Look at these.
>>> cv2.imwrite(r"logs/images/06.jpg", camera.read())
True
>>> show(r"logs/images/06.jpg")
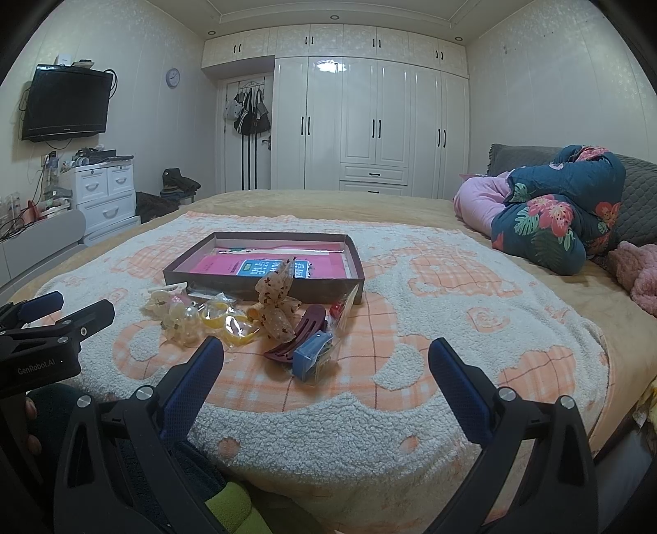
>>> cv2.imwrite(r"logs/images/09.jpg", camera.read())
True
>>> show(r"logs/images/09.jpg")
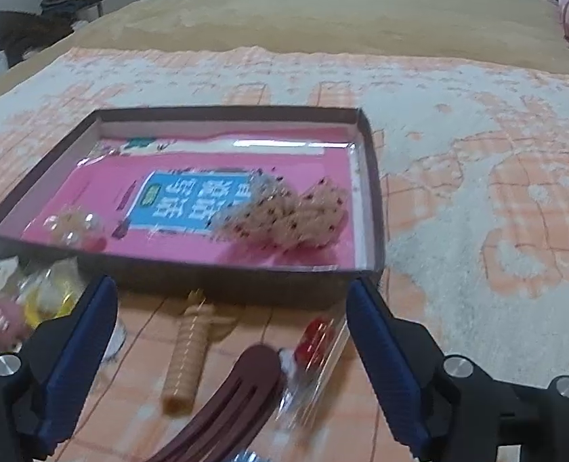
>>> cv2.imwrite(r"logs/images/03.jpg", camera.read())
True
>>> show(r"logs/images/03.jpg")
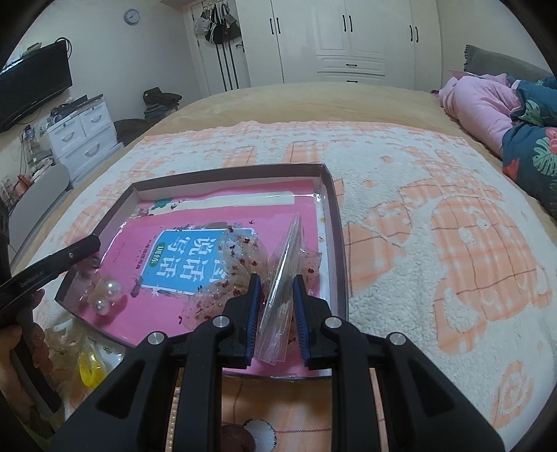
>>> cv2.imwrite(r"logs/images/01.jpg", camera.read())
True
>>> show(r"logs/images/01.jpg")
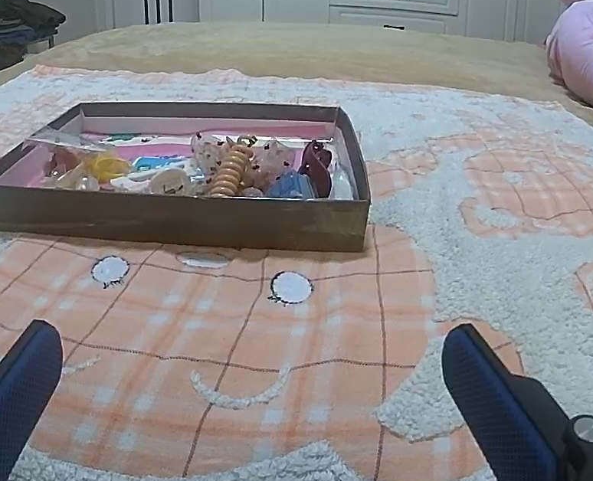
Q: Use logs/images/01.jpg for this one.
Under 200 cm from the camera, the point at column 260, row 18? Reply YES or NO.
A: NO.
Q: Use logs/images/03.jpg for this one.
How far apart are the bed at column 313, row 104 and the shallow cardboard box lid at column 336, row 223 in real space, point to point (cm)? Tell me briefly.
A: approx 63.2 cm
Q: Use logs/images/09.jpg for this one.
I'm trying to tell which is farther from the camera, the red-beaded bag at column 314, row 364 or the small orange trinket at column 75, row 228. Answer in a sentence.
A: It's the small orange trinket.
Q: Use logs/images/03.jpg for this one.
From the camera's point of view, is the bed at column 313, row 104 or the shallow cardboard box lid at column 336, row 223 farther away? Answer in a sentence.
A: That would be the bed.
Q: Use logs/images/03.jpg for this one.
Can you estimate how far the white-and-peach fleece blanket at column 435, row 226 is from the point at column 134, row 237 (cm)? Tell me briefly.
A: Approximately 38.2 cm.
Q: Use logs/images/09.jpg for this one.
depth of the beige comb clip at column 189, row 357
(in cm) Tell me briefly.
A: Around 22.4 cm.
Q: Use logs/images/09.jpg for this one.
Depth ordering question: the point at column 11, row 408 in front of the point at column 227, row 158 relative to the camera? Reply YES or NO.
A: YES.
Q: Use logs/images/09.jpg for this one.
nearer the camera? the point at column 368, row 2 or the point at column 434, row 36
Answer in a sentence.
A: That's the point at column 434, row 36.
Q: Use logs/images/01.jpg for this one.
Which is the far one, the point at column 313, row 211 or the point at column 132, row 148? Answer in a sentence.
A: My answer is the point at column 132, row 148.
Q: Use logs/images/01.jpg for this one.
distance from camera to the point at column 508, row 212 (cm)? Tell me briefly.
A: Approximately 37.4 cm.
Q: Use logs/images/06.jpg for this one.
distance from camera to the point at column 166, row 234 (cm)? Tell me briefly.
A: Looks like 63.0 cm.
